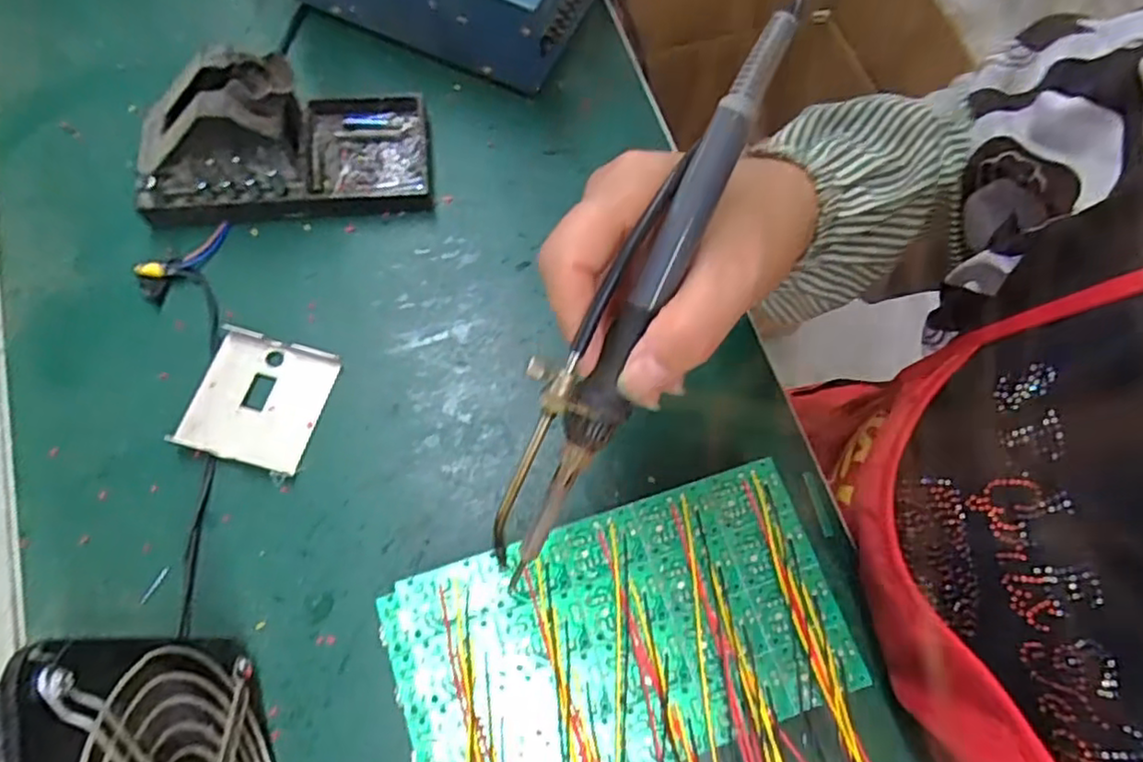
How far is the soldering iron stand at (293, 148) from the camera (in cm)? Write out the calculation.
Endpoints: (139, 143), (430, 126)
True size ~ 16.4 cm
Size in the image = sqrt((430 - 139)**2 + (143 - 126)**2) = 291 px
Focal length ~ 670 px
Depth = focal length * true size / size in the image = 670 * 16.4 / 291 = 37.8 cm
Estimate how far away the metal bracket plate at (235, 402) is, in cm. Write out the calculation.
Endpoints: (280, 342), (228, 461)
True size ~ 6.9 cm
Size in the image = sqrt((280 - 228)**2 + (461 - 342)**2) = 130 px
Depth = focal length * true size / size in the image = 670 * 6.9 / 130 = 35.6 cm
